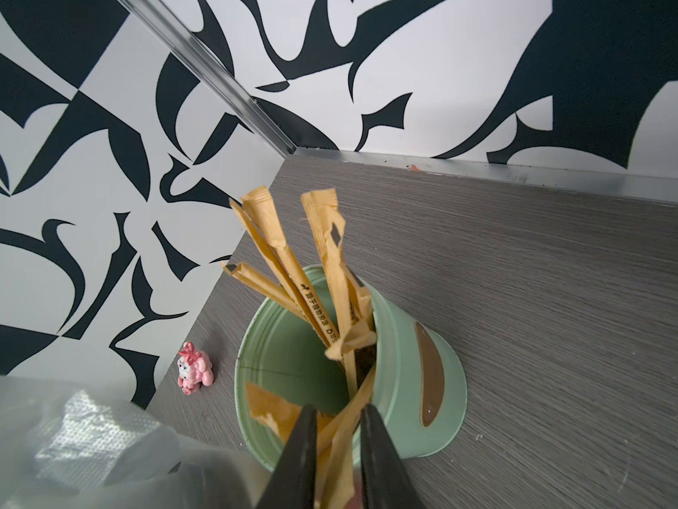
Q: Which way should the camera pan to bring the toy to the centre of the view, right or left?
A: Left.
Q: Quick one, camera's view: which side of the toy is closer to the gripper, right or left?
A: Right.
